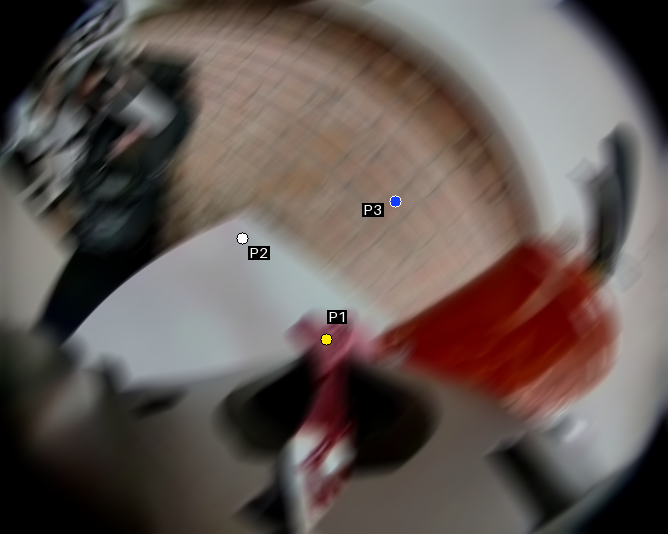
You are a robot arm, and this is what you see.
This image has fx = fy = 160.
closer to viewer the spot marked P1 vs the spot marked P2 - the spot marked P1
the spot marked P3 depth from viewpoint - 425 millimeters
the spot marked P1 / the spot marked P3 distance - 460 millimeters
